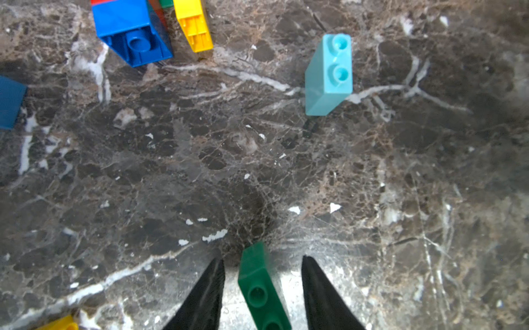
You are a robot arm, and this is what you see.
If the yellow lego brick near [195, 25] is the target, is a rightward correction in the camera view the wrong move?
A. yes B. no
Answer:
A.
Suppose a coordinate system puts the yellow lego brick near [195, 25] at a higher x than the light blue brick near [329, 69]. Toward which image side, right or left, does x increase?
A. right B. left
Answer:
B.
